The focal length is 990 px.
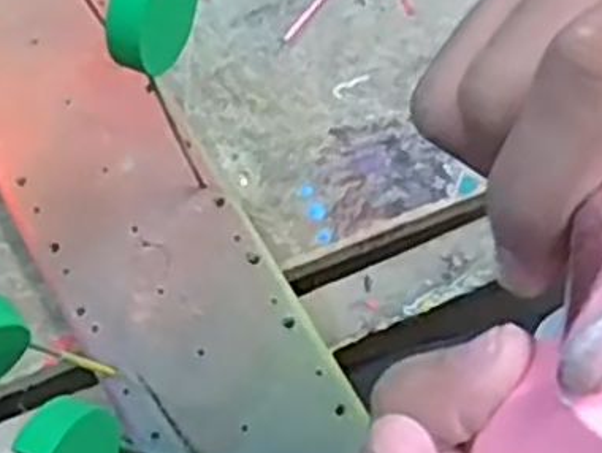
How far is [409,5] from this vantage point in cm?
49.2

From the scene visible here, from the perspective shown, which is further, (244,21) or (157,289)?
(244,21)

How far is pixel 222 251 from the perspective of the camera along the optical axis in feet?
1.41

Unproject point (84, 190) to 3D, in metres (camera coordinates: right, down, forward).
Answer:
(-0.095, -0.016, 0.443)

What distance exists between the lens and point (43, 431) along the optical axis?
0.28m

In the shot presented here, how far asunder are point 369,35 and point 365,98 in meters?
0.04

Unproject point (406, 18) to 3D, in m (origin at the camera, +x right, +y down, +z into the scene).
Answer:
(0.052, -0.102, 0.490)

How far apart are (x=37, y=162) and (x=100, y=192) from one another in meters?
0.03

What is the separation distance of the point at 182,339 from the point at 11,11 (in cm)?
18.3

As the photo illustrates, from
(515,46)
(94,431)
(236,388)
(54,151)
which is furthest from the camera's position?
(54,151)

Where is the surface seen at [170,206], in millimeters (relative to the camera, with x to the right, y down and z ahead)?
(-57, -9, 438)

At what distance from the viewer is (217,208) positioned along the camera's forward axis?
17.20 inches

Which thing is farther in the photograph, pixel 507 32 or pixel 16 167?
pixel 16 167

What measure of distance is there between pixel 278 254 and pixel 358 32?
0.403ft

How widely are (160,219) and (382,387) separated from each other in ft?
0.96

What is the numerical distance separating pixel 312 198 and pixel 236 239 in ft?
0.15

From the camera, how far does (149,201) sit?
440mm

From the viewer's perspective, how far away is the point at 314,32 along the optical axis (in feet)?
1.61

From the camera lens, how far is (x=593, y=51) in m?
0.14

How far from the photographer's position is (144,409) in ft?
1.34

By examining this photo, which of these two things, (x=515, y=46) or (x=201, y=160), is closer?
(x=515, y=46)

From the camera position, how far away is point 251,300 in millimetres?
422

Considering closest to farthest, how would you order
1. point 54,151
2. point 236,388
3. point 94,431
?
point 94,431 < point 236,388 < point 54,151
